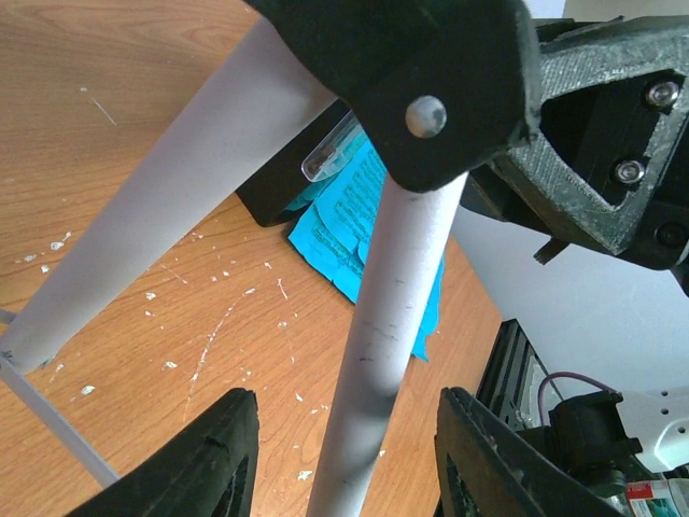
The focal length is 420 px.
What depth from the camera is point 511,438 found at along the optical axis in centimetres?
6.6

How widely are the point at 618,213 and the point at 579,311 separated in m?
0.675

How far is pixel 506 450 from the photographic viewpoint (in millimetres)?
63

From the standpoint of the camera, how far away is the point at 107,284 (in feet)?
0.401

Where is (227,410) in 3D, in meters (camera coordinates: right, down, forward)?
(-0.021, 0.028, 0.079)

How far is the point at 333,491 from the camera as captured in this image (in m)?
0.097

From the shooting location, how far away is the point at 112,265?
0.115m

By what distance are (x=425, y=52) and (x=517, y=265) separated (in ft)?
2.395

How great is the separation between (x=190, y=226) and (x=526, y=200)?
89 millimetres

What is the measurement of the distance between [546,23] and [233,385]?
262 mm

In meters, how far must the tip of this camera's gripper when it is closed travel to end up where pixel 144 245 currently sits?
0.066

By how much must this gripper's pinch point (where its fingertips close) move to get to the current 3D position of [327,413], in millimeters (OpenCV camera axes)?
(-12, 88, 242)

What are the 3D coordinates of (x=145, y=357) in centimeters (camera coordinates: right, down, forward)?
(-11.7, 5.8, 25.1)

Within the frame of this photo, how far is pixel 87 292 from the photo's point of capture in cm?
12.5

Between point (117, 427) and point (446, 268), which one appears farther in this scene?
point (446, 268)

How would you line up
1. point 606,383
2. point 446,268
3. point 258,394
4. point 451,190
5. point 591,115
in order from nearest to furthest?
point 451,190, point 591,115, point 258,394, point 446,268, point 606,383

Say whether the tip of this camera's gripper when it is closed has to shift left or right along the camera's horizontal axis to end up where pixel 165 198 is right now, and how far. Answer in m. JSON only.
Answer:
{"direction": "left", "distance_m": 0.042}

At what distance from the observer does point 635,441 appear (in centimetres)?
38.0

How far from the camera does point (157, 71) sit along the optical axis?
36.3 cm

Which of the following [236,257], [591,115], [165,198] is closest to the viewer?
[165,198]

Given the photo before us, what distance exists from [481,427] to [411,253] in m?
0.032

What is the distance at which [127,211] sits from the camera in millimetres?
103

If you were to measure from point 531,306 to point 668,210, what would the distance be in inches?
26.22

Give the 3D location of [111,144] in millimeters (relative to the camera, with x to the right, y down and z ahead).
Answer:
(-163, -82, 297)

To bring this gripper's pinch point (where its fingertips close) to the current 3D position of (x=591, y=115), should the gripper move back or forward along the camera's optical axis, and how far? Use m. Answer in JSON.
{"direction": "forward", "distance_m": 0.025}

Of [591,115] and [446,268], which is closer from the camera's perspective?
[591,115]

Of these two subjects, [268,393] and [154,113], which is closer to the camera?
[268,393]
